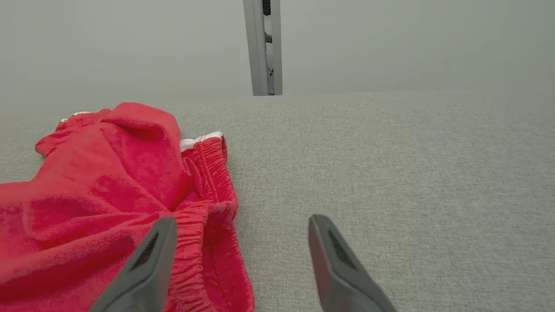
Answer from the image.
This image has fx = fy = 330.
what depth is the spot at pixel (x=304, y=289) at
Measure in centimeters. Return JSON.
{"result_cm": 18.2}
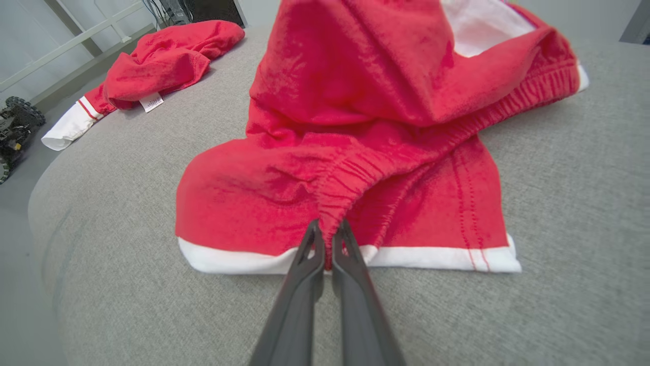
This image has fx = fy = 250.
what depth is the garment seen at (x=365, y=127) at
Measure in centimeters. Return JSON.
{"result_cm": 14.6}
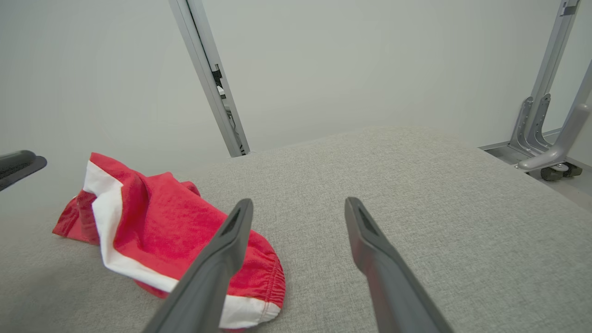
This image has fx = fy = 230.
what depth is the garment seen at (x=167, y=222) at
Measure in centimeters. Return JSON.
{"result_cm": 18.5}
